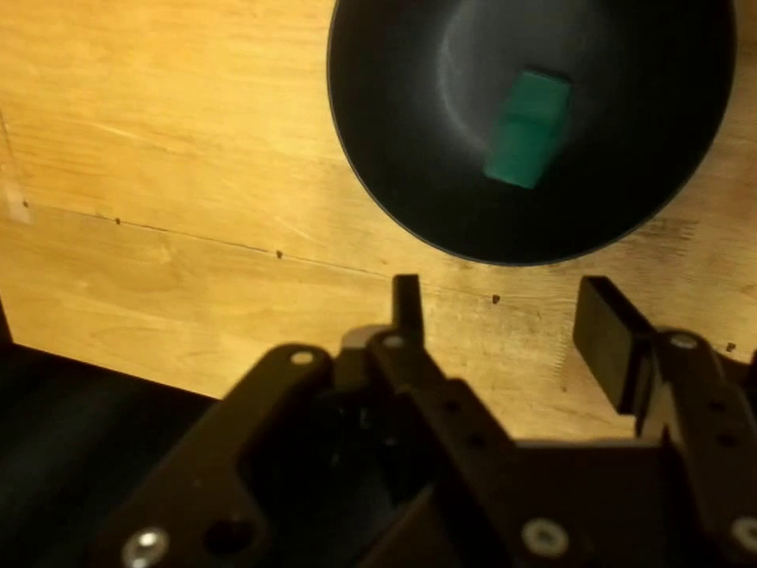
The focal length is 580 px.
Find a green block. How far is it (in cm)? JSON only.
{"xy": [536, 107], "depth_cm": 31.6}
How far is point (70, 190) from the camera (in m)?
0.46
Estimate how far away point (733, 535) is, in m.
0.07
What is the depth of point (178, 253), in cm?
45.0
